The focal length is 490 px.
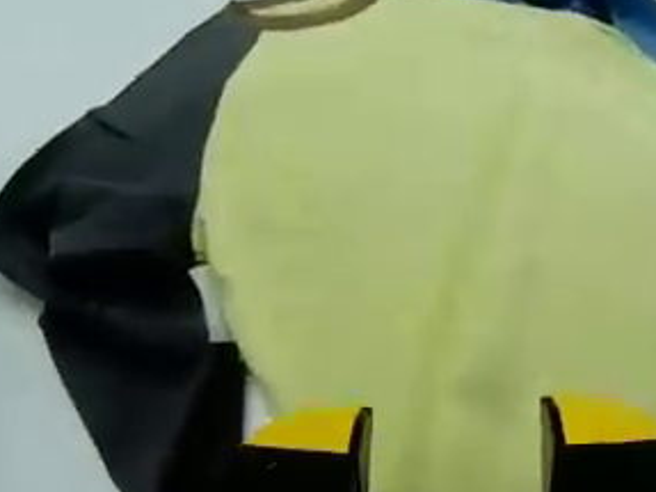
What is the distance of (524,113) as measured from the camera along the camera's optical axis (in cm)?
26.2

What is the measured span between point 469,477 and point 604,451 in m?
0.086

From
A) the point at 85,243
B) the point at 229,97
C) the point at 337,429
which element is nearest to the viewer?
the point at 337,429

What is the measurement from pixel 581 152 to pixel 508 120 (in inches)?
1.85

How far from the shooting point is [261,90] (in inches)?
11.14

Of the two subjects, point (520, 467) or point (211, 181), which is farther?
point (211, 181)

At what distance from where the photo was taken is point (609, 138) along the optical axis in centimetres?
24.7

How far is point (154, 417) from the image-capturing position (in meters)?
0.174

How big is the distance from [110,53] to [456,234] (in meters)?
0.293

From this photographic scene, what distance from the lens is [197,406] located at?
17.4 cm

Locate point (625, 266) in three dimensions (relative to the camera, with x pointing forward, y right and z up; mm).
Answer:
(197, 138, -13)

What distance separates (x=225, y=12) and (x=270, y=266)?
23.7cm

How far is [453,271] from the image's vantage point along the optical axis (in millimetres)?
204

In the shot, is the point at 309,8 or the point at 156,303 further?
the point at 309,8

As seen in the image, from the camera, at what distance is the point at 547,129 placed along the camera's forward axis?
0.833 feet

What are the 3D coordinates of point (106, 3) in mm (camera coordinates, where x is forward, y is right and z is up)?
(384, -224, 212)

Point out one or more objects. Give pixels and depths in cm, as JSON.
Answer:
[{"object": "dark grey sleeve", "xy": [110, 246], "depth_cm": 19.1}]

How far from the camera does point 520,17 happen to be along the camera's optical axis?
12.94 inches
